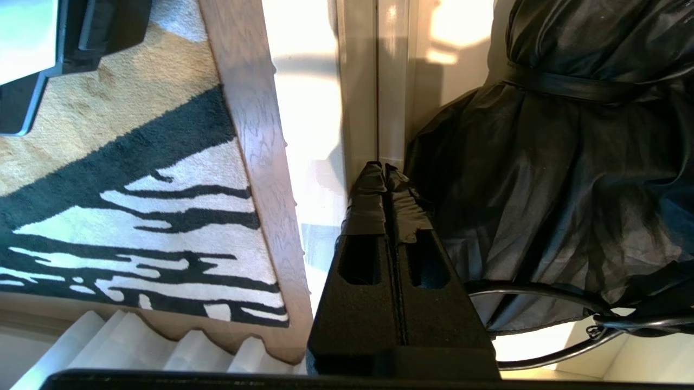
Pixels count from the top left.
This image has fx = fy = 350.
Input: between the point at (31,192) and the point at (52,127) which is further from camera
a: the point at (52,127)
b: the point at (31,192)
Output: b: the point at (31,192)
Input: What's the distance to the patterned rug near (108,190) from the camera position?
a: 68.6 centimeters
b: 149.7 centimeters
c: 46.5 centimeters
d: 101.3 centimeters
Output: a: 68.6 centimeters
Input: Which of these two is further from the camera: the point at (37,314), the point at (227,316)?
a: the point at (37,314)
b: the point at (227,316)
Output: a: the point at (37,314)
